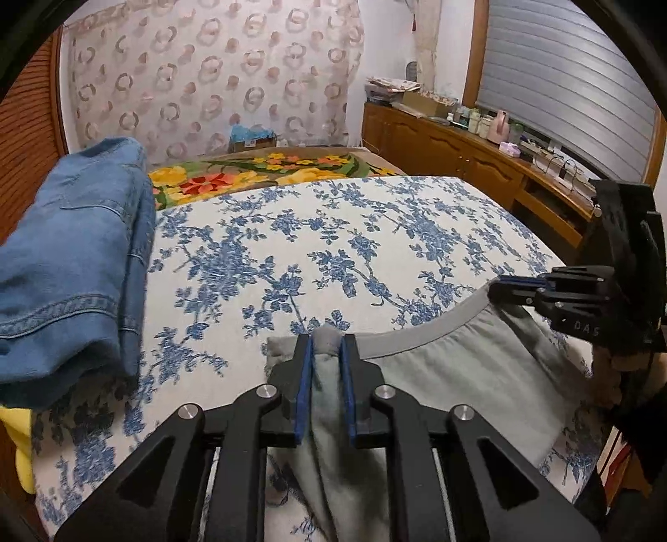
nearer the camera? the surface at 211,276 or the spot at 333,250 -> Closer: the surface at 211,276
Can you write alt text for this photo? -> Black grippers handle a grey-green garment on a floral cloth, with folded denim to the left and wooden cabinets in the background.
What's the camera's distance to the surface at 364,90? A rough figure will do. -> Its depth is about 1726 mm.
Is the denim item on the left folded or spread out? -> The denim item is folded.
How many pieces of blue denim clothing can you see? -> One
